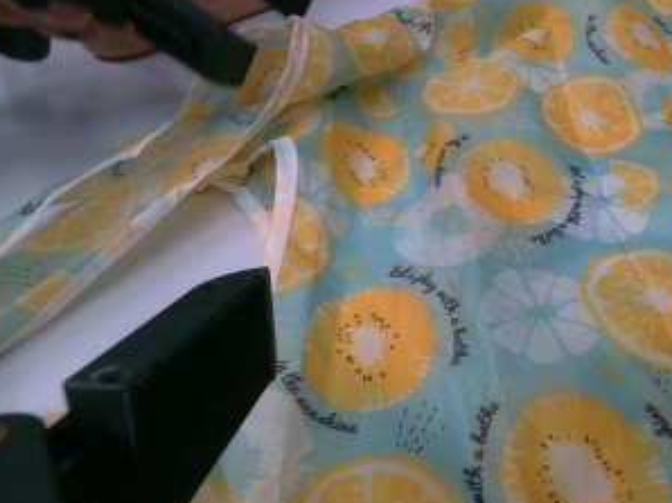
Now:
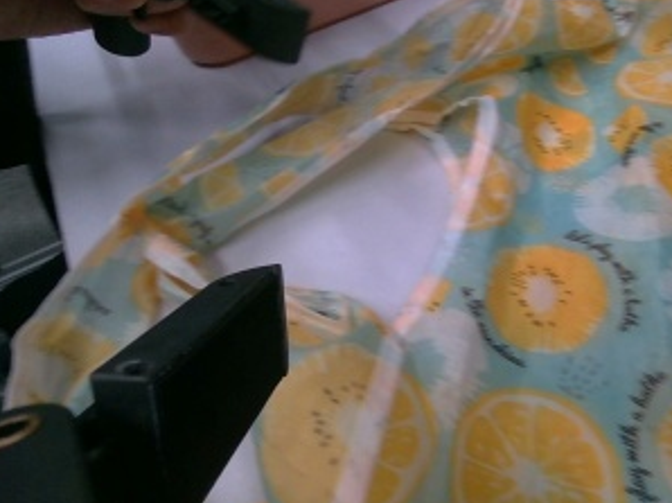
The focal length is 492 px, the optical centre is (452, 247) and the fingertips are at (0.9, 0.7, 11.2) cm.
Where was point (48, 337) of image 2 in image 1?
out of view
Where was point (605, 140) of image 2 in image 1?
[418, 162]
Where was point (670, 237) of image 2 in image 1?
[488, 254]
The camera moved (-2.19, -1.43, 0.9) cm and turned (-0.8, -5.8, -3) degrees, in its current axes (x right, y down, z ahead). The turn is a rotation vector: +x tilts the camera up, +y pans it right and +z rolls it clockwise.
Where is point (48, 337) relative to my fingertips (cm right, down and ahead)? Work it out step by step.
Match in image 1: out of view, so can't triangulate
Depth ~ 17.4 cm
Right of the camera ~ -14.5 cm
Down from the camera ~ 3.2 cm
Offset = (right, down, depth) - fingertips = (-14.5, 3.2, 17.4) - (0.9, 0.7, 11.2) = (-15.4, 2.5, 6.2) cm
Between the fingers? no
